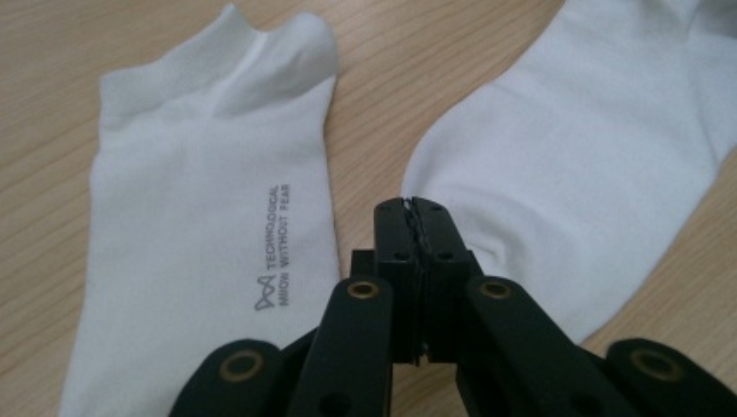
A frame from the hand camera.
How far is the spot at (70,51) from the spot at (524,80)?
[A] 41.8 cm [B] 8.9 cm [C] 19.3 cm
C
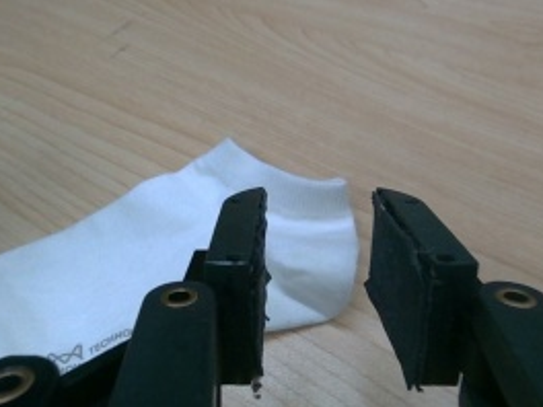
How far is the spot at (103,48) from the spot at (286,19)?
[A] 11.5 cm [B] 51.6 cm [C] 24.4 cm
A
